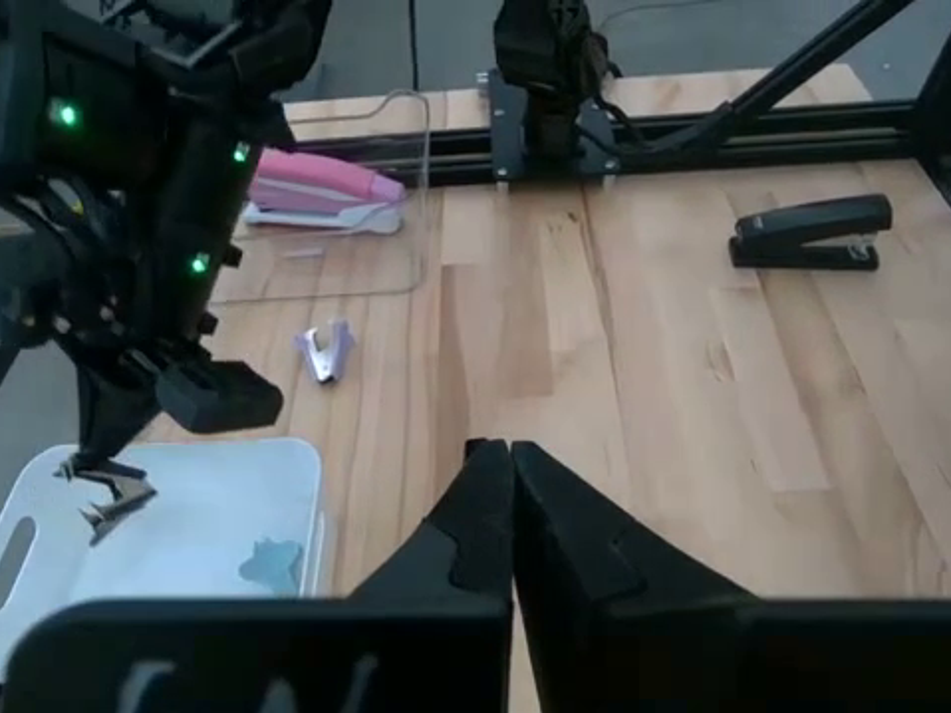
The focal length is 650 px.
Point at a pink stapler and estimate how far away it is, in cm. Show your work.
Position in the image: (318, 191)
Edge pixels: (321, 227), (327, 158)
Size in the image = √((327 − 321)² + (227 − 158)²) = 69 px
Physical size ≈ 6.6 cm
Distance = focal length × physical size / size in the image = 650 × 6.6 / 69 = 62.2 cm
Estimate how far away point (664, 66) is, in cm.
231.6
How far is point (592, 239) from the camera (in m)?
0.604
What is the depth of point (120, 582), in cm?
43.4
